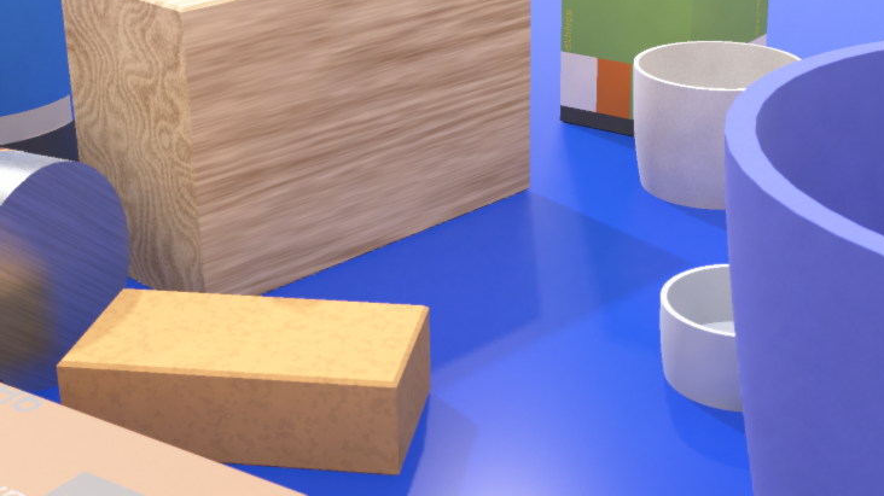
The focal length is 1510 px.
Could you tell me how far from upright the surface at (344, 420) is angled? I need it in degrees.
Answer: 0
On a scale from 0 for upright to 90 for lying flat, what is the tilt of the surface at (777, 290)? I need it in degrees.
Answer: 6
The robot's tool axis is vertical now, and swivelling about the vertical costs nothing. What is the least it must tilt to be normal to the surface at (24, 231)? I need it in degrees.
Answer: 90
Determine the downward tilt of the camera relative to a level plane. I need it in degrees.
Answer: 23
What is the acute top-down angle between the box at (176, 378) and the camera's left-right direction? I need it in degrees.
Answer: 10
